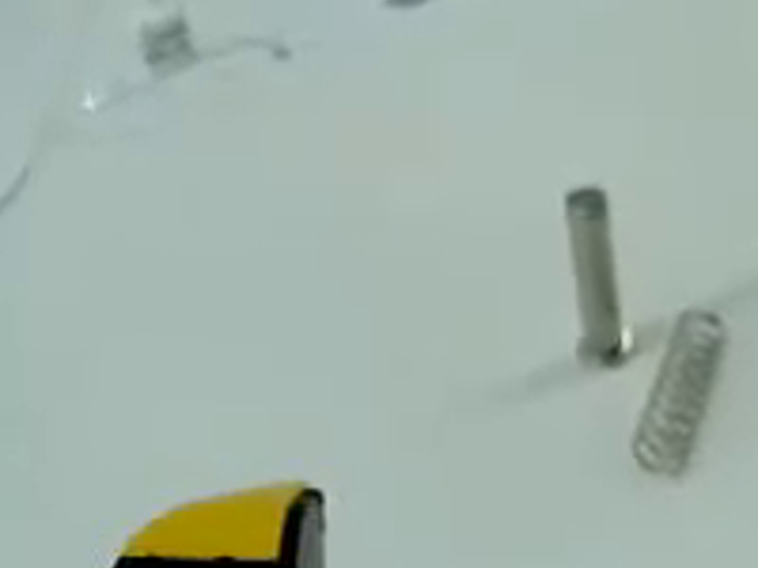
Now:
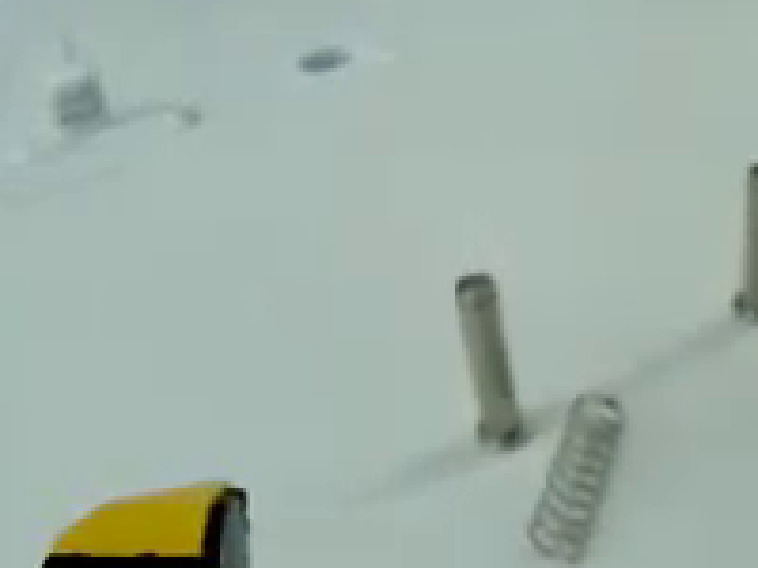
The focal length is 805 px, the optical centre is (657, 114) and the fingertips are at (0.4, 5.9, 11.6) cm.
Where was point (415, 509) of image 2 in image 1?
[518, 421]
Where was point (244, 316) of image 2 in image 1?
[340, 244]
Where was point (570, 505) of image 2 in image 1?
[672, 419]
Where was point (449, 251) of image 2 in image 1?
[547, 173]
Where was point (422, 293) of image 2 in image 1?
[518, 215]
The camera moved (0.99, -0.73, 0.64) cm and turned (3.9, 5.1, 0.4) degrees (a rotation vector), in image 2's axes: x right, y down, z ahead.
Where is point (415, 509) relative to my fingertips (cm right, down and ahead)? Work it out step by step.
Same point in image 1: (518, 421)
Lens distortion: too large to triangulate
Estimated depth ≈ 20.0 cm
Right of the camera ≈ -6.8 cm
Down from the camera ≈ 11.1 cm
From the fingertips = (right, down, depth) - fingertips = (-6.8, 11.1, 20.0) - (0.4, 5.9, 11.6) = (-7.2, 5.2, 8.4) cm
Would closing now pinch that exact spot? no
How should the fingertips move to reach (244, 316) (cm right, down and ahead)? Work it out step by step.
Same point in image 1: (340, 244)
Lens distortion: too large to triangulate
Estimated depth ≈ 27.3 cm
Right of the camera ≈ -15.9 cm
Down from the camera ≈ 7.8 cm
From the fingertips = (right, down, depth) - fingertips = (-15.9, 7.8, 27.3) - (0.4, 5.9, 11.6) = (-16.3, 1.9, 15.7) cm
Would closing now pinch that exact spot? no
